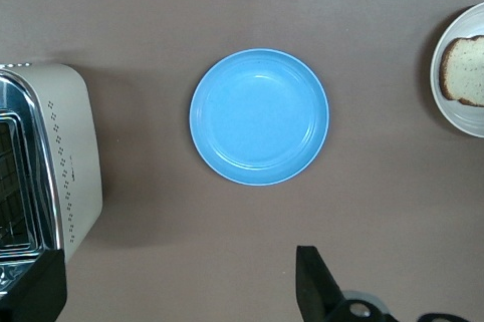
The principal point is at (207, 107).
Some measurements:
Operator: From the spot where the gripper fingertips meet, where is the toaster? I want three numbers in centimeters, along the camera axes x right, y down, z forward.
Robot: (-18.1, -5.1, 23.1)
